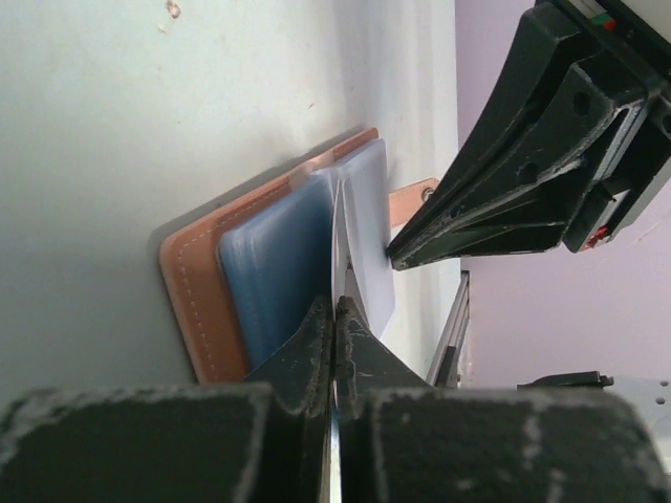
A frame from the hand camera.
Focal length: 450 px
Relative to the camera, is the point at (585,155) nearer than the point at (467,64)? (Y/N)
Y

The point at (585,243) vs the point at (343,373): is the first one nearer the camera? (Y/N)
N

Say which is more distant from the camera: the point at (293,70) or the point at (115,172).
the point at (293,70)

